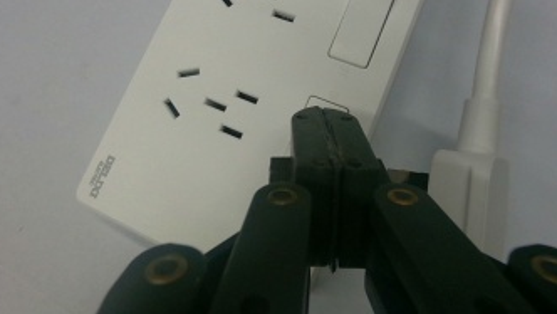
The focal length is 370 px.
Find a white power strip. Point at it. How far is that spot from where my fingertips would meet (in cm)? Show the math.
Where the fingertips would meet: at (318, 138), depth ≈ 11.2 cm
White power strip: at (281, 37), depth ≈ 12.6 cm
Ahead = object depth - fingertip depth = 12.6 - 11.2 = 1.4 cm
Right of the fingertips ≈ -1.2 cm
Down from the fingertips ≈ -3.4 cm
Distance = √(ahead² + right² + down²) = √(1.4² + (-1.2)² + (-3.4)²) = 3.9 cm
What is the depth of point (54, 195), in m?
0.15
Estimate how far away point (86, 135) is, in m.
0.16
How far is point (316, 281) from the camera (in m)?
0.13
